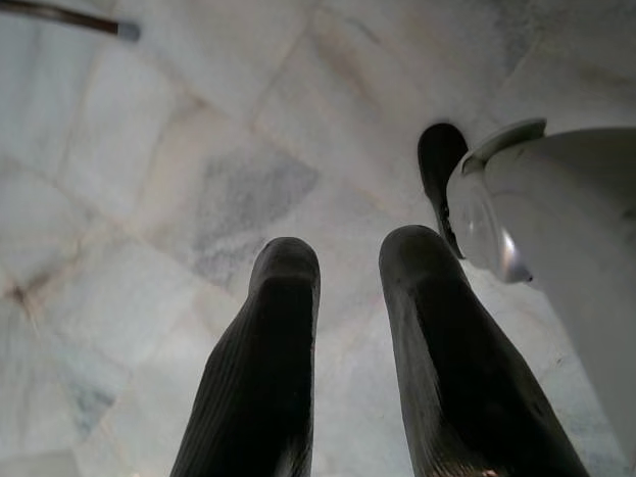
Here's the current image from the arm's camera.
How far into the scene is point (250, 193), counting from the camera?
65.1 centimeters
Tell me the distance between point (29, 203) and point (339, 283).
56.8 centimeters
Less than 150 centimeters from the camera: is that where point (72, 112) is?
yep
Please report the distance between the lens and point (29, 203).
73.3 centimeters
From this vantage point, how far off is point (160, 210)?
68.3 centimeters
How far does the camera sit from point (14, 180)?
73.1 centimeters
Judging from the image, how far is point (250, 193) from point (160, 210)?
15.9 centimeters
